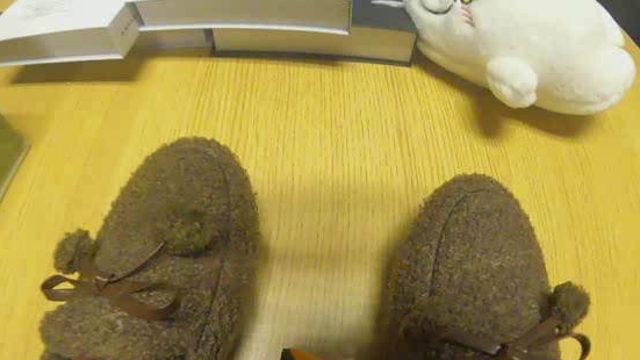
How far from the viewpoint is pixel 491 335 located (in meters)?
0.127

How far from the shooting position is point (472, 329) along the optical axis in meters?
0.131

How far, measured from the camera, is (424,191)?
0.241 m

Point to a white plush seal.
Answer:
(519,27)

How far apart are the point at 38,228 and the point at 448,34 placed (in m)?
0.332

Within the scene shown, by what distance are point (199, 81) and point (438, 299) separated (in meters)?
0.252

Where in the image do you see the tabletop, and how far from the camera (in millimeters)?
(333, 137), 261 millimeters

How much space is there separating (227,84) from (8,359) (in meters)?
0.283

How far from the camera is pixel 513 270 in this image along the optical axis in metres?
0.148

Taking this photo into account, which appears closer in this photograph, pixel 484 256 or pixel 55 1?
pixel 484 256

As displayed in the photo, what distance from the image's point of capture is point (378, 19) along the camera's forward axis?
27.4 centimetres

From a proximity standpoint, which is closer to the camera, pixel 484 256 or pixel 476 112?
pixel 484 256

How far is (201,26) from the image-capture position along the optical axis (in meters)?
0.260

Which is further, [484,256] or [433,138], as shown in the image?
[433,138]

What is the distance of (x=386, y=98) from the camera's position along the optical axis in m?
0.287

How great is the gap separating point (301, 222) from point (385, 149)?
8.4 cm

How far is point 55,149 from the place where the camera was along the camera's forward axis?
0.806 feet

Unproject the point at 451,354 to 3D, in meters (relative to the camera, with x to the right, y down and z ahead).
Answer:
(0.057, 0.074, 0.129)

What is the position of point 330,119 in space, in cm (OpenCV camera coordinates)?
(0.9, -5.0, 27.1)
